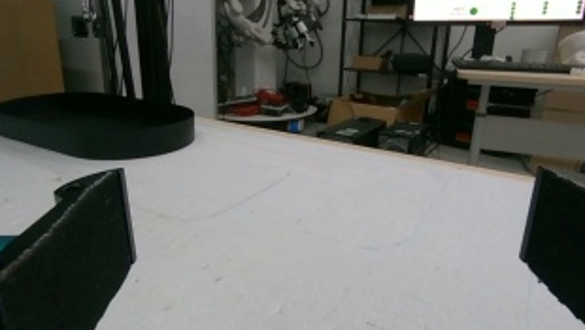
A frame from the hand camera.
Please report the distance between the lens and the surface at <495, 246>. 0.269 m
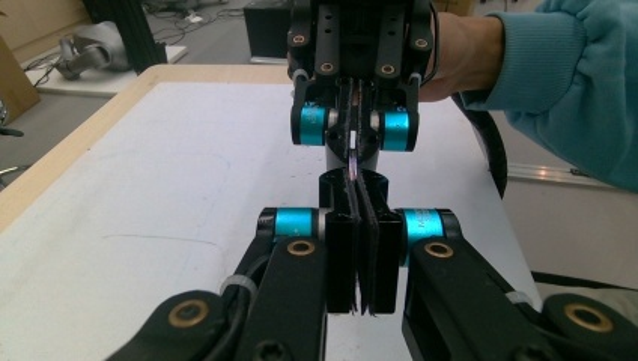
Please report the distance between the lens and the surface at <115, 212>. 0.344 m
